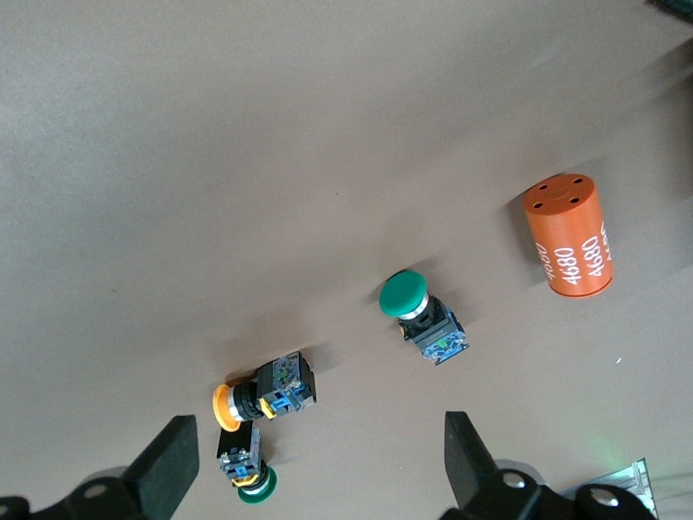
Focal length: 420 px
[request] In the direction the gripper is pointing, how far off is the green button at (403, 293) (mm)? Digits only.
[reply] 140
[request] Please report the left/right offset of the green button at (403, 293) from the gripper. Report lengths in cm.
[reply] right: 4.8
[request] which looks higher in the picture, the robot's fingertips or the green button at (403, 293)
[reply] the green button at (403, 293)
